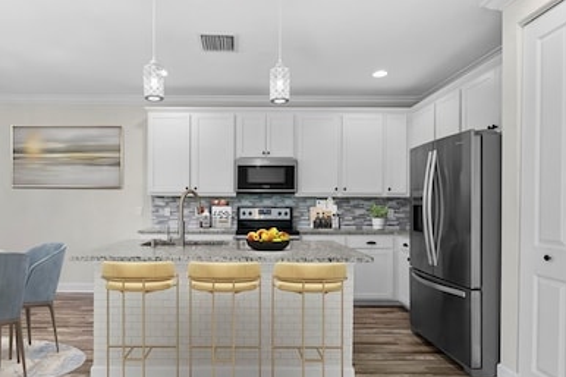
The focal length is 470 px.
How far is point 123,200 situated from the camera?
237 inches

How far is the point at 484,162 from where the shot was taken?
11.0 ft

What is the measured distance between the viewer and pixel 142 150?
6023 mm

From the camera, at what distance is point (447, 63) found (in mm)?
4749

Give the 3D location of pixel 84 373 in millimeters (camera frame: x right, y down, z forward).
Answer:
(-1395, 1293, 3169)

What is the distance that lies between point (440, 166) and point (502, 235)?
0.75 metres

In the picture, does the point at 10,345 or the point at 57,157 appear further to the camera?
the point at 57,157

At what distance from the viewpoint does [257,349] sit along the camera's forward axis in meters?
3.08

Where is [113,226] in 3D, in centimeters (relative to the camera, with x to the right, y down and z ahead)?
(-222, 50, 599)

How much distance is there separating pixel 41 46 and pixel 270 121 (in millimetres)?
2629

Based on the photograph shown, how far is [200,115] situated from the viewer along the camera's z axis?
225 inches

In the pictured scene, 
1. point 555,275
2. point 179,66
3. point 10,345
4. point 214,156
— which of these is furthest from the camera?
point 214,156

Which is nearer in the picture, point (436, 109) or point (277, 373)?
point (277, 373)

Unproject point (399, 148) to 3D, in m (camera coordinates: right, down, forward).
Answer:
(1.41, -0.48, 5.85)

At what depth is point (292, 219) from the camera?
5.99 meters

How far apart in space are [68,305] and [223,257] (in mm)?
3278

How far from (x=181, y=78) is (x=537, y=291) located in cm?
392

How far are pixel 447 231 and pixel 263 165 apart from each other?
8.58 feet

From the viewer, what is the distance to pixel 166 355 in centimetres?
303

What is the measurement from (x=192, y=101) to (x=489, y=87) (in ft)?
11.6

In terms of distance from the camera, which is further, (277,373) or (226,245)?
(226,245)

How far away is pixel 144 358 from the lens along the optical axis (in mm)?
2819

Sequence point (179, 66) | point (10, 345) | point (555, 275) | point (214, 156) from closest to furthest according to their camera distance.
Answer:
point (555, 275)
point (10, 345)
point (179, 66)
point (214, 156)
